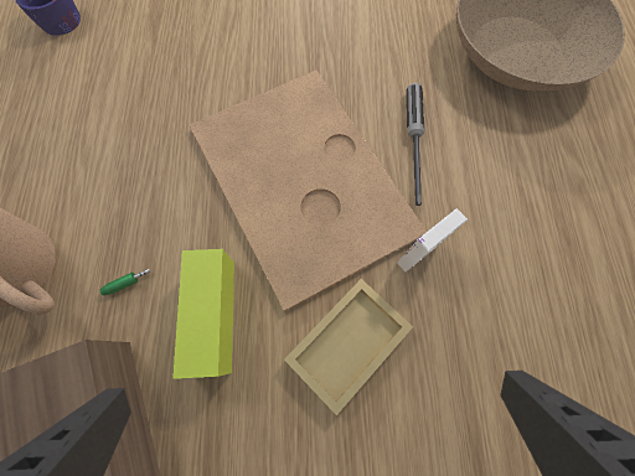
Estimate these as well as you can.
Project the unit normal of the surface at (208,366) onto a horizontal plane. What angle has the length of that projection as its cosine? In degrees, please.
90 degrees
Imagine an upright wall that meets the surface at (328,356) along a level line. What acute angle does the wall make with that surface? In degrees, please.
90 degrees
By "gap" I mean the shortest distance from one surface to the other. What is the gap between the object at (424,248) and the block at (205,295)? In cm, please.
14 centimetres
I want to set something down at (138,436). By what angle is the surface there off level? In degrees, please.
90 degrees
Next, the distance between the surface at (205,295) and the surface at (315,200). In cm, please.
13 centimetres
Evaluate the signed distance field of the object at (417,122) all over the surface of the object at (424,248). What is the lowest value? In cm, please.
3 centimetres
